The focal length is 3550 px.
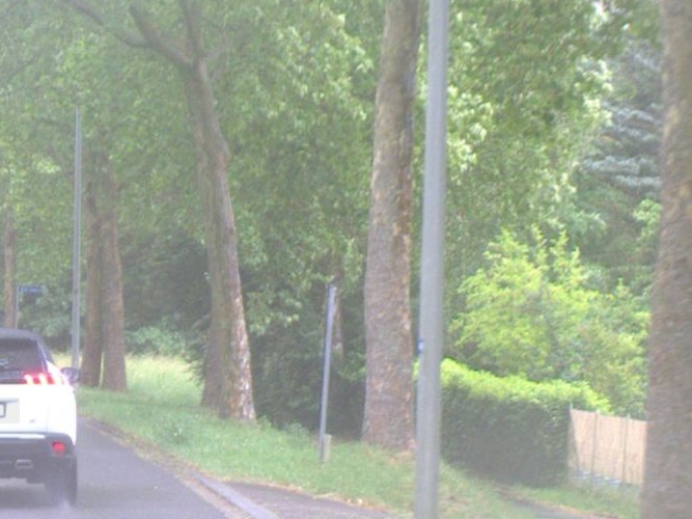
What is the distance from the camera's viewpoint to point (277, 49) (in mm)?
49333

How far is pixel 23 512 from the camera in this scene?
95.6ft

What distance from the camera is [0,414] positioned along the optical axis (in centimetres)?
2961

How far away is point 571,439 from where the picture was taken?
63.3 metres

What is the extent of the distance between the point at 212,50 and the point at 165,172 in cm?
1974

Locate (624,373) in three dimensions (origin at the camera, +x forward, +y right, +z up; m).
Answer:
(73.32, 5.69, -2.33)

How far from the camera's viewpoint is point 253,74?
54.2 metres

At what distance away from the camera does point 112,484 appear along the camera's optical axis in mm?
29477

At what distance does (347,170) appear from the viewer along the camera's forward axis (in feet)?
210

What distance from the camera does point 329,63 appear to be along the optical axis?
161ft

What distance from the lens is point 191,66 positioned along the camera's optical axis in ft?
189

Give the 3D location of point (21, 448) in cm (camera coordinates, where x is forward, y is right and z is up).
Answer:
(2951, -270, -157)

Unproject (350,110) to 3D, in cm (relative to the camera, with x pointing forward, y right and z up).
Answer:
(5750, 6, 238)
